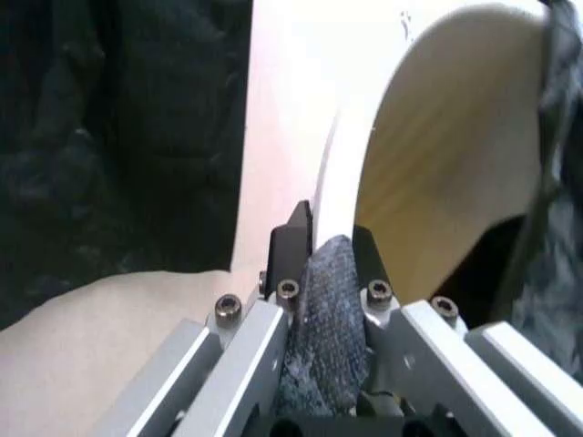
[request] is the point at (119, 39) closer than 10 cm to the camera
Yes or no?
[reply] No.
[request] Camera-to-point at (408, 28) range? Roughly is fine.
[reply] Seen from the camera, the point at (408, 28) lies at a depth of 11 cm.
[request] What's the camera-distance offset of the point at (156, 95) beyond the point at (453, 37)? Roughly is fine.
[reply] The depth gap between the point at (453, 37) and the farther point at (156, 95) is 17 cm.
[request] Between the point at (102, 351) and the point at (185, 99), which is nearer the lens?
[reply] When the point at (185, 99) and the point at (102, 351) are compared by distance to the camera, the closer is the point at (185, 99).
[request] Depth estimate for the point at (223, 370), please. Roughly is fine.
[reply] The distance from the camera to the point at (223, 370) is 7 cm.
